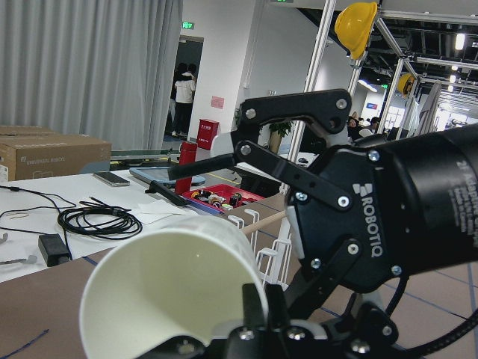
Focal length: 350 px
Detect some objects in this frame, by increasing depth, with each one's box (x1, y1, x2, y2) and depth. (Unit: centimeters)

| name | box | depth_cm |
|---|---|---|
| black power adapter | [38, 234, 70, 267] | 78.4 |
| coiled black cable | [58, 197, 143, 240] | 101.4 |
| smartphone | [93, 171, 130, 186] | 142.9 |
| red plastic bin | [182, 184, 264, 212] | 154.0 |

